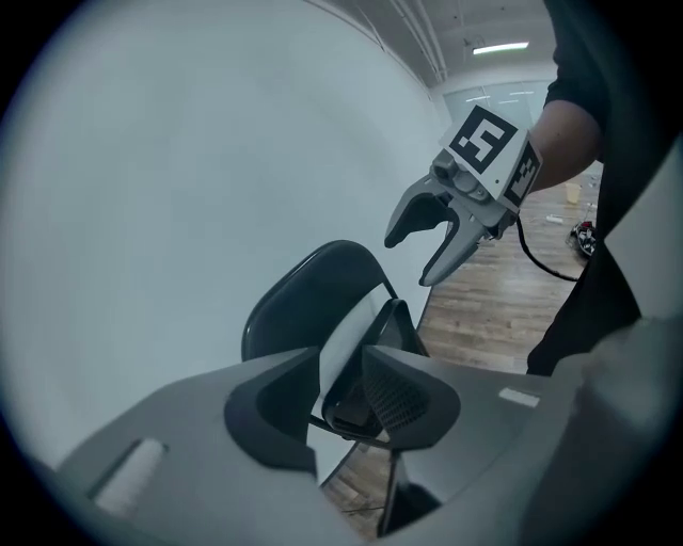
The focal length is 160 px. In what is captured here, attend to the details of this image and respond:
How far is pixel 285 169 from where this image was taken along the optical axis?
0.32m

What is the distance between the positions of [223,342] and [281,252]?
0.710ft

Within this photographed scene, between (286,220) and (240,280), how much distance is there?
160mm

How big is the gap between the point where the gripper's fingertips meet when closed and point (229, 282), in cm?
26.2

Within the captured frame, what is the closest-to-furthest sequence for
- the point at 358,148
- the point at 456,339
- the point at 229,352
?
the point at 229,352 → the point at 358,148 → the point at 456,339

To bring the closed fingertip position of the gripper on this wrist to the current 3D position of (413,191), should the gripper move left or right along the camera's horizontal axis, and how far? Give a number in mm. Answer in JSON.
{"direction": "right", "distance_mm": 93}

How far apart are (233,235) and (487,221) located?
0.37m

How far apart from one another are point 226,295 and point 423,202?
0.35 metres

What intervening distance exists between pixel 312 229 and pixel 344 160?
0.26m

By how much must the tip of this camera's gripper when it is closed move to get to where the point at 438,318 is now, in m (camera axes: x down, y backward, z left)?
(0.295, -0.894, -0.687)

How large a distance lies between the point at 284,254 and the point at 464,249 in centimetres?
32.0

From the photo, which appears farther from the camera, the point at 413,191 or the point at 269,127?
the point at 269,127

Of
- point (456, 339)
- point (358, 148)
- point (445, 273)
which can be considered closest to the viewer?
point (445, 273)

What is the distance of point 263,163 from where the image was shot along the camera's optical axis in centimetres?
28.4

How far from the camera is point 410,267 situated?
84.6cm

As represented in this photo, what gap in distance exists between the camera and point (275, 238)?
1.070 ft

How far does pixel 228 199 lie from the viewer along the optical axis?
25.2 cm

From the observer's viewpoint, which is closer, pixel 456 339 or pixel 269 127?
pixel 269 127

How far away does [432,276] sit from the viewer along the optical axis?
16.4cm

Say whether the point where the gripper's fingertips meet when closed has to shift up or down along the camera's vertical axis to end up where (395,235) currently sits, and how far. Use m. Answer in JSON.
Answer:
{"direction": "up", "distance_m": 0.100}

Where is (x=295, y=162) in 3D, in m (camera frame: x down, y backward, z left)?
(-0.251, -0.333, 0.103)

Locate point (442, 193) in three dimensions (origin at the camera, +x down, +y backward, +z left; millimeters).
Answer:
(-93, -169, -128)

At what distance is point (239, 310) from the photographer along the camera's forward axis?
0.28m

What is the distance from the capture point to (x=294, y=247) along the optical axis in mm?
356

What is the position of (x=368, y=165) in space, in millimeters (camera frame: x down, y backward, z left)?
(-381, -532, -110)

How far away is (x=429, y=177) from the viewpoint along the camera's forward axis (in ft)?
0.59

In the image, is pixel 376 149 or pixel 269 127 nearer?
pixel 269 127
